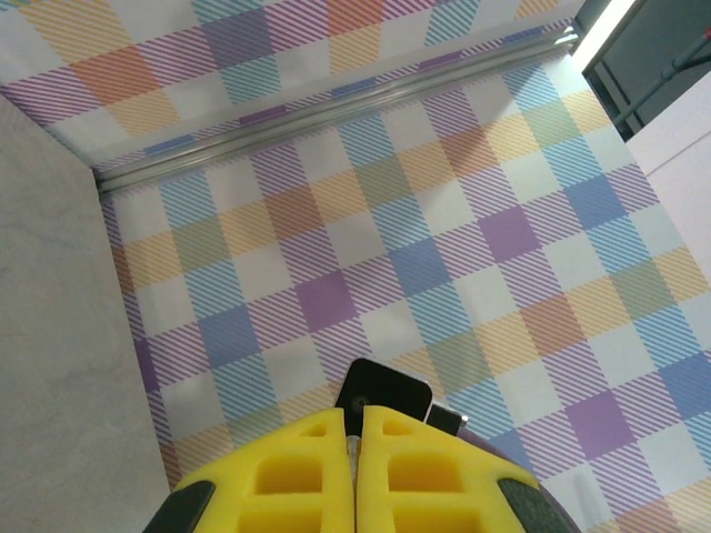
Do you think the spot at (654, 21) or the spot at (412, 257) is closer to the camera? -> the spot at (412, 257)
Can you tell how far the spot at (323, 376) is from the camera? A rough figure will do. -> 73 centimeters
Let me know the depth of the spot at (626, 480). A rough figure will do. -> 69 centimeters
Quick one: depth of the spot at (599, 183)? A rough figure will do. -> 81 centimeters
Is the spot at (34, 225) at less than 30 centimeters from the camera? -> no
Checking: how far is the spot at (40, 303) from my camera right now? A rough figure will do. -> 46 centimeters
